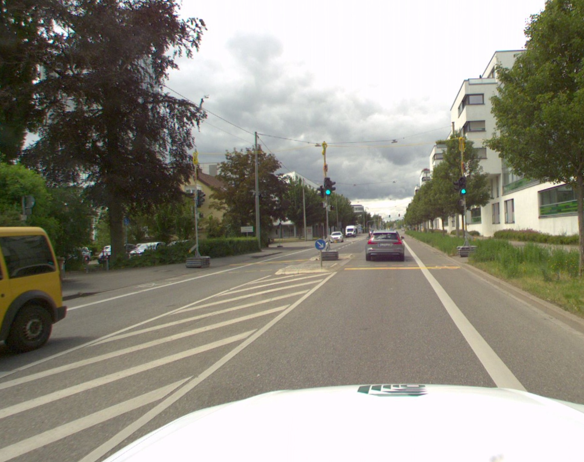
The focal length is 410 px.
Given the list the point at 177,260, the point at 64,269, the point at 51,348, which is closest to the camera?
the point at 51,348

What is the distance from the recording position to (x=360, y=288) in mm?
10695

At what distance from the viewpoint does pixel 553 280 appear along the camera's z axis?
8580mm

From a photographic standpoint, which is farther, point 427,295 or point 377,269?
point 377,269

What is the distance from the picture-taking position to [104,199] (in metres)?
25.2

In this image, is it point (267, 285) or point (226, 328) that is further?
point (267, 285)

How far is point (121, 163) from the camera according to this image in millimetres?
27094

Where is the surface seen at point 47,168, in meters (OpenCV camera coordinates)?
(-13.72, -3.64, 28.15)

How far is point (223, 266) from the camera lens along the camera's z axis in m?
24.1

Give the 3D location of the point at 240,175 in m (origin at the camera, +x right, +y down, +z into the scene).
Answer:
(-4.88, -5.82, 46.07)

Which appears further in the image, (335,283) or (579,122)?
(335,283)

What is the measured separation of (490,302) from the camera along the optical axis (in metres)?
7.71

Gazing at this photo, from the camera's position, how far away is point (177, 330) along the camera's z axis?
7.25 m

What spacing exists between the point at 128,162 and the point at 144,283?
1566 centimetres

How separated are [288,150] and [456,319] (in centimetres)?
1650

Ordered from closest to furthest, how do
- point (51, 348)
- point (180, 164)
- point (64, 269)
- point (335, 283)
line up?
point (51, 348) < point (64, 269) < point (335, 283) < point (180, 164)

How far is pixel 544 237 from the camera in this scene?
956 inches

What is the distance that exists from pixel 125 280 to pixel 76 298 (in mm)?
10498

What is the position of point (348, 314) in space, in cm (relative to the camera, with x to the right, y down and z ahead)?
(106, 149, 743)

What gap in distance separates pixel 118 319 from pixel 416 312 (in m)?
5.70

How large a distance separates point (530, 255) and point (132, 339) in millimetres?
11708

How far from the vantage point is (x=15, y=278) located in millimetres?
6721

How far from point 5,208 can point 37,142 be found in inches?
672
